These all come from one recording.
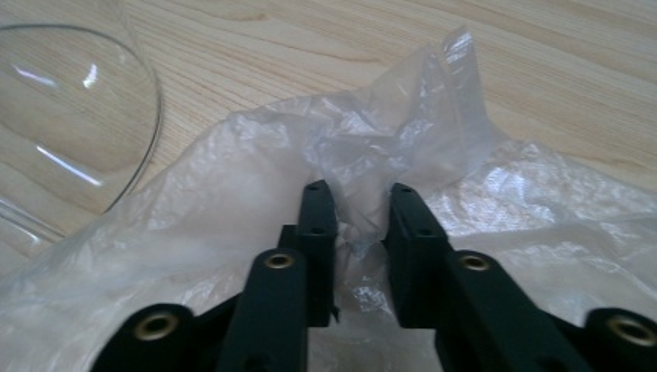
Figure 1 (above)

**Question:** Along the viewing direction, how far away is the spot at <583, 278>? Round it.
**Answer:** Close to 9 cm.

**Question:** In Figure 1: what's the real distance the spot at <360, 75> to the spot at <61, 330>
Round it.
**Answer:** That's roughly 14 cm.

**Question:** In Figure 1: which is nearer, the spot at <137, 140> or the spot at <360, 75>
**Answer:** The spot at <137, 140> is the nearer one.

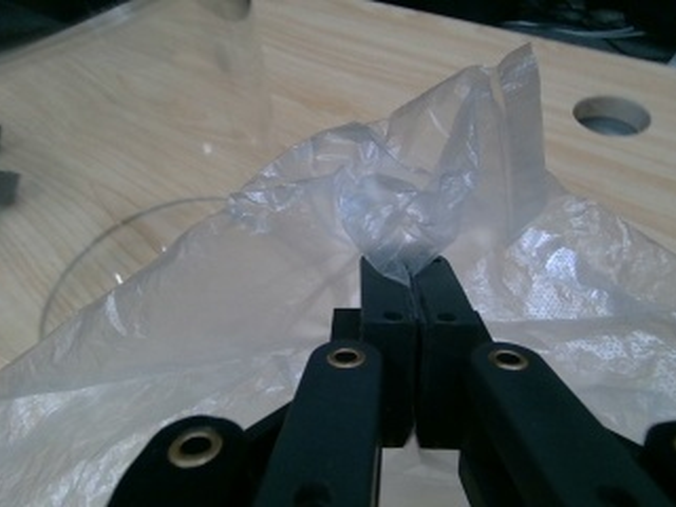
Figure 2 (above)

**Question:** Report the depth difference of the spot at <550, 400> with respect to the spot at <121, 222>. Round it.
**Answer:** -24 cm.

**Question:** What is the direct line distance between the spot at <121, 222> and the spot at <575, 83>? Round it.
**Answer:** Just about 34 cm.

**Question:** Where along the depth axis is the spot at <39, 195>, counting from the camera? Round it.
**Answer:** Somewhere near 33 cm.

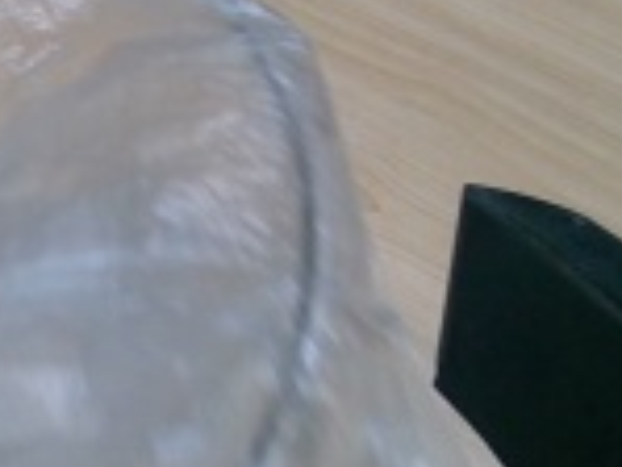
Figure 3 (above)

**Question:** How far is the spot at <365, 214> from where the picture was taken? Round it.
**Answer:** The camera is 32 cm from the spot at <365, 214>.

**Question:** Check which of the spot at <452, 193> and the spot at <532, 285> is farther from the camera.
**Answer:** The spot at <452, 193>, by depth.

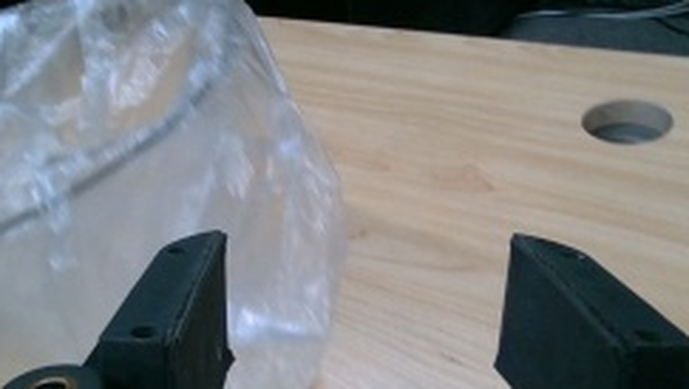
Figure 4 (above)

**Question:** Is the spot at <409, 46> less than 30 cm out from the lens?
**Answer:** no

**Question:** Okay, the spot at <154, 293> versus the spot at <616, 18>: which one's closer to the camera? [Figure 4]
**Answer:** The spot at <154, 293> is closest.

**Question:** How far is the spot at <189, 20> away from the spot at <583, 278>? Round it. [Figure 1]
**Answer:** Close to 19 cm.

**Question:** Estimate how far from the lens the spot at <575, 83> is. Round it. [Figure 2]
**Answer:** It's 34 cm away.

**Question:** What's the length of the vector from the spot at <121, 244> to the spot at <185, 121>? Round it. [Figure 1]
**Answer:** 5 cm

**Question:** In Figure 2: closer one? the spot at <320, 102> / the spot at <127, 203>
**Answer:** The spot at <127, 203> is in front.

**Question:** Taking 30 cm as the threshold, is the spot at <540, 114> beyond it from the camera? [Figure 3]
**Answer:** yes

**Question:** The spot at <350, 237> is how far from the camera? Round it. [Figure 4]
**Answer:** 35 cm.

